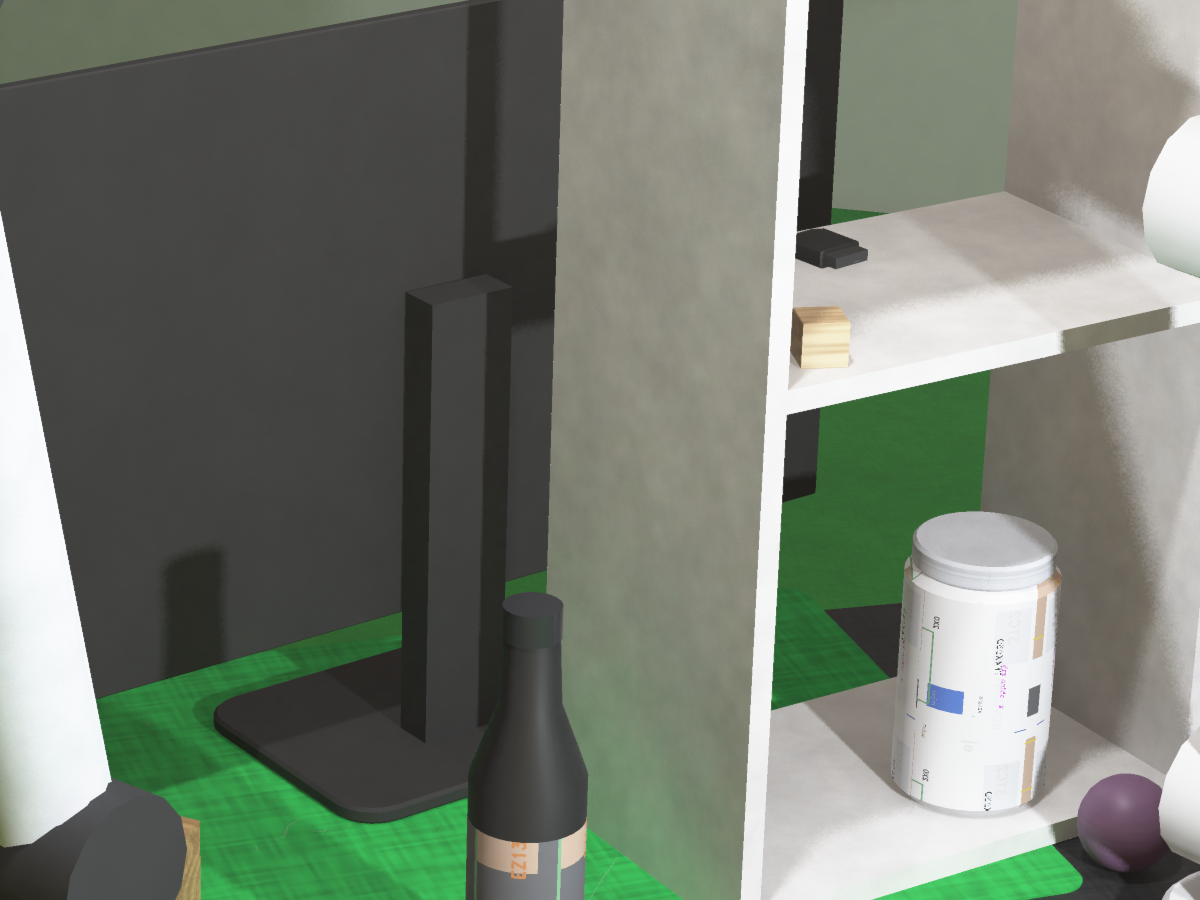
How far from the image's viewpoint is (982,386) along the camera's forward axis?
4.907 meters

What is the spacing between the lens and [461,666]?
2.270 metres

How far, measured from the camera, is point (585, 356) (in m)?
2.111

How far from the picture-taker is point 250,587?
86.13 inches

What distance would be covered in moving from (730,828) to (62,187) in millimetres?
484

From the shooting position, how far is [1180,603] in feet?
7.275

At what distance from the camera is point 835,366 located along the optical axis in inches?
79.13

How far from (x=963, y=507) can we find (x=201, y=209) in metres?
2.554

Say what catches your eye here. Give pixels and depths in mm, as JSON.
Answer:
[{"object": "bottle", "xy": [528, 770], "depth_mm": 1936}, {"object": "block", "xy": [820, 337], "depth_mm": 2002}]

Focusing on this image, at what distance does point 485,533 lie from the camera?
2.248 m

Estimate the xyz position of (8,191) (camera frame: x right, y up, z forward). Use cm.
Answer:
(-30.2, 13.2, 200.5)

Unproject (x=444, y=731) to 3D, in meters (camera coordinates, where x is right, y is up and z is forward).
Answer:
(-0.090, -0.163, 2.278)

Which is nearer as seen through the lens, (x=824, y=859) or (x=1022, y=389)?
(x=824, y=859)

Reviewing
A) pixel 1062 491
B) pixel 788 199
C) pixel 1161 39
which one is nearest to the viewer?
pixel 788 199

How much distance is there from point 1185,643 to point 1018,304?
0.800 feet

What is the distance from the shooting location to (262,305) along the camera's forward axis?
212.9cm

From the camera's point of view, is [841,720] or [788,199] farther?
[841,720]

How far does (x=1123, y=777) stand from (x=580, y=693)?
0.994 feet
